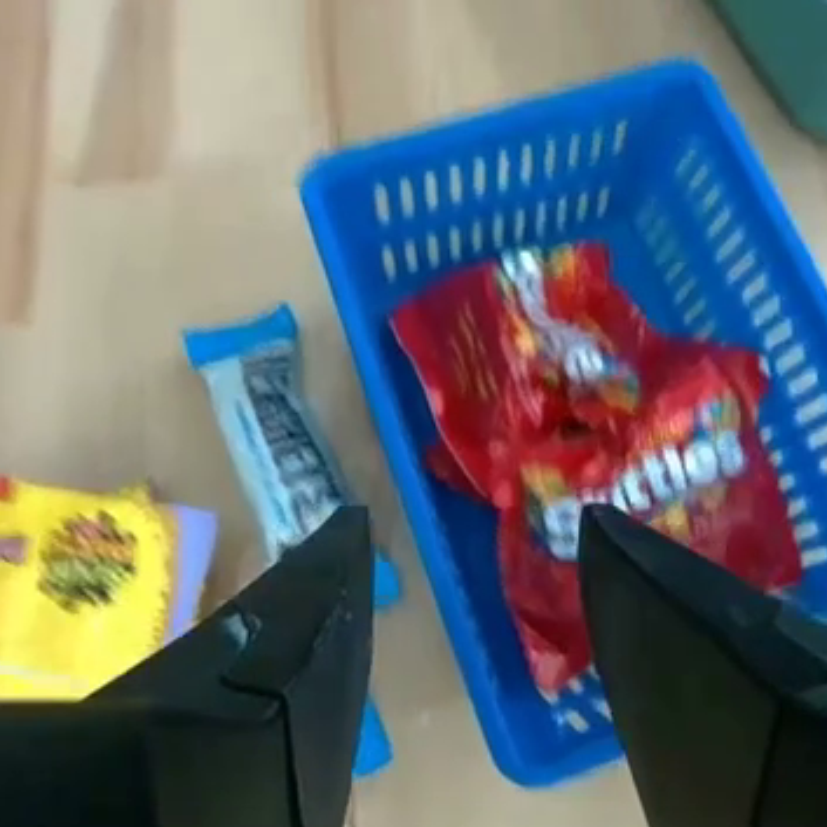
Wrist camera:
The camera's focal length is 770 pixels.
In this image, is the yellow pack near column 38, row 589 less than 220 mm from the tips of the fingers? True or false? true
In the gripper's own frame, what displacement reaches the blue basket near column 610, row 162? It's 4 cm to the right, 5 cm up and 14 cm forward in the gripper's frame.
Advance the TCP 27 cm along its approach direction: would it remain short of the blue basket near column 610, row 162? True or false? false
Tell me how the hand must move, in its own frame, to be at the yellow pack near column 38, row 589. In the gripper's own frame, the offset from the fingertips to the yellow pack near column 38, row 589 is 10 cm to the left, 5 cm down and 6 cm forward.
